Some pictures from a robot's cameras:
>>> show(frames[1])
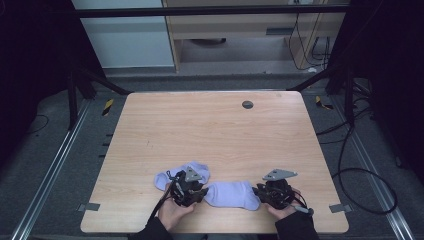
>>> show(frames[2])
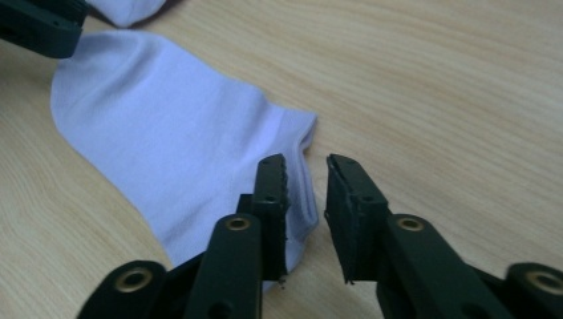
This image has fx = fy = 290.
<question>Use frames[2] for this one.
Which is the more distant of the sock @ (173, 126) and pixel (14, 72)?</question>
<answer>Pixel (14, 72)</answer>
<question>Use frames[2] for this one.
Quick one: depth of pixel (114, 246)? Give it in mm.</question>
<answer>130 mm</answer>
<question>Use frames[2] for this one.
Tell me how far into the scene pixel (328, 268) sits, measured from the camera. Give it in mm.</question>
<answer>117 mm</answer>
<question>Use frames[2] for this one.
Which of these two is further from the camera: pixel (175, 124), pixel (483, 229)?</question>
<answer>Pixel (175, 124)</answer>
